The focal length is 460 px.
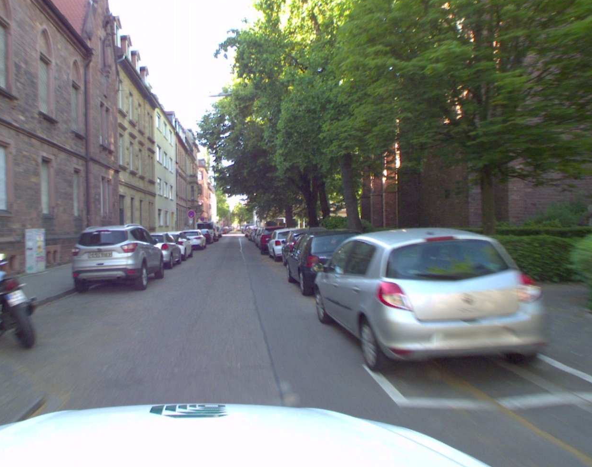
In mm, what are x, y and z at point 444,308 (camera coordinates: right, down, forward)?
(1362, 727, 5060)

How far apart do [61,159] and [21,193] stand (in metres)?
3.81

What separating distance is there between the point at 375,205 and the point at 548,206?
3403 cm

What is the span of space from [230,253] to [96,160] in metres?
9.51

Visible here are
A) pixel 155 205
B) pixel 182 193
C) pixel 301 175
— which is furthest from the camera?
pixel 182 193

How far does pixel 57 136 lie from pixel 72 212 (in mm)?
3202

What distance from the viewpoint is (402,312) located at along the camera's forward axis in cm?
502

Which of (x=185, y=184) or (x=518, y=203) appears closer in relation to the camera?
(x=518, y=203)

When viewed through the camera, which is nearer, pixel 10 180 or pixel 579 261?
pixel 579 261

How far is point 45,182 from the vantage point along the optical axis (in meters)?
15.3

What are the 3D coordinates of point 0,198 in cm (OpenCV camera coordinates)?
(-870, -103, 1202)

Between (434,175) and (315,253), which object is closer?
(315,253)

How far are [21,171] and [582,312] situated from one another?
14.0 m

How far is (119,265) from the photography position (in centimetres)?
1046

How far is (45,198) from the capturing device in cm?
1522

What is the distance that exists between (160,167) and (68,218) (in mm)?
22505

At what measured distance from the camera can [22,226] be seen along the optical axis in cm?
1302

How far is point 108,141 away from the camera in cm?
2282

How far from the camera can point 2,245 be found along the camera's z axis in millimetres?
11569

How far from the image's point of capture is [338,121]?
16055 millimetres

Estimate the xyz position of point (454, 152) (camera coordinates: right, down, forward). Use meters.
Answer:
(4.75, -2.59, 16.47)

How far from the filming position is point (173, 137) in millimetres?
47230

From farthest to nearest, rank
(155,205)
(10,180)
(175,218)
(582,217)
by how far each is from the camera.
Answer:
(175,218), (155,205), (582,217), (10,180)
